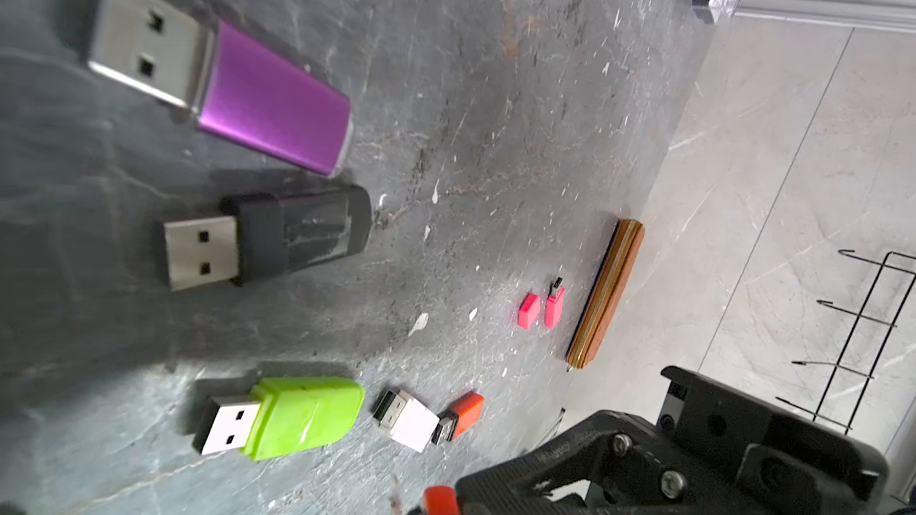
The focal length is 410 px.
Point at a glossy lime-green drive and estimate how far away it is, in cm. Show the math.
Position in the image: (307, 415)
Edges: (303, 377), (303, 450)
Apparent span = 450 − 377 = 73 px
Actual span ≈ 2.0 cm
Depth = focal length × actual span ÷ apparent span = 410 × 2.0 ÷ 73 = 11.2 cm
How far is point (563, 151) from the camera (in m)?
0.244
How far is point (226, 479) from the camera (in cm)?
11.0
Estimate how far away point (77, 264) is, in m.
0.065
